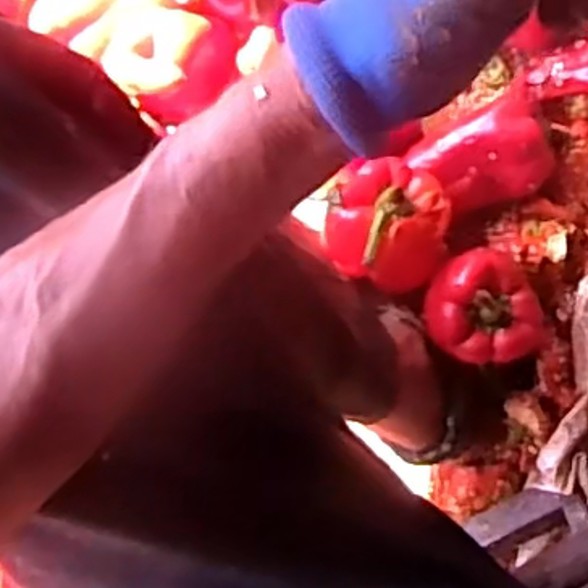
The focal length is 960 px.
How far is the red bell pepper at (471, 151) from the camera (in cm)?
75.5
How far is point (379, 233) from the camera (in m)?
0.66
